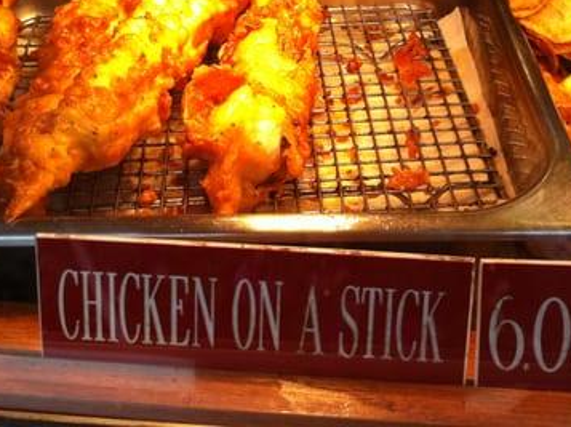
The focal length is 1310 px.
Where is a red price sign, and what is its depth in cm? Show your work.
Pixel: (255, 306)
Endpoints: (40, 293), (469, 322)
Span in pixels = √((469 − 40)² + (322 − 293)²) = 430 px
Actual span ≈ 18.2 cm
Distance from the camera = focal length × actual span ÷ span in pixels = 1310 × 18.2 ÷ 430 = 55.4 cm
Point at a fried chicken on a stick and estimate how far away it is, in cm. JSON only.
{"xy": [264, 75], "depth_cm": 69.5}
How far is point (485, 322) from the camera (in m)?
0.548
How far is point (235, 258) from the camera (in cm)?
54.9
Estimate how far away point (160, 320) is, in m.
0.559
